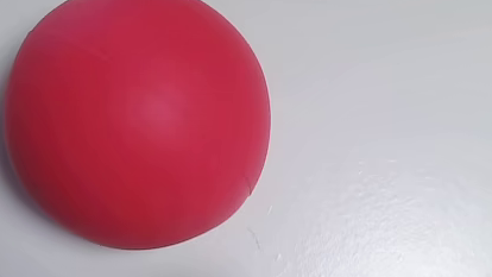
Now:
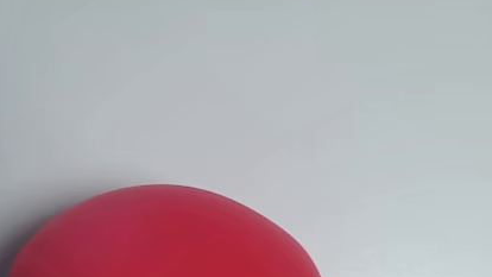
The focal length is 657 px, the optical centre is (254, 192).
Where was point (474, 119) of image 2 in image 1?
[416, 3]
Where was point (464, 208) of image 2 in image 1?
[407, 70]
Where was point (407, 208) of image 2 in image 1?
[359, 68]
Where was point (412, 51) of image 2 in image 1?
out of view
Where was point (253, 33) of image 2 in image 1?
out of view
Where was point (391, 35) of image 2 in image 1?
out of view
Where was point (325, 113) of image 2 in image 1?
out of view
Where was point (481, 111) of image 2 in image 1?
out of view
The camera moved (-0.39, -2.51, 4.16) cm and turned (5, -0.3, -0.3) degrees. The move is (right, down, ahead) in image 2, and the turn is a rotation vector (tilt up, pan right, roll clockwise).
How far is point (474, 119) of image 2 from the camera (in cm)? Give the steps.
Same point in image 1: (416, 3)
Lens distortion: too large to triangulate
Depth by eye: about 16.7 cm
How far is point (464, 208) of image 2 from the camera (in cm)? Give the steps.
Same point in image 1: (407, 70)
Lens distortion: too large to triangulate
Depth by eye: about 15.9 cm
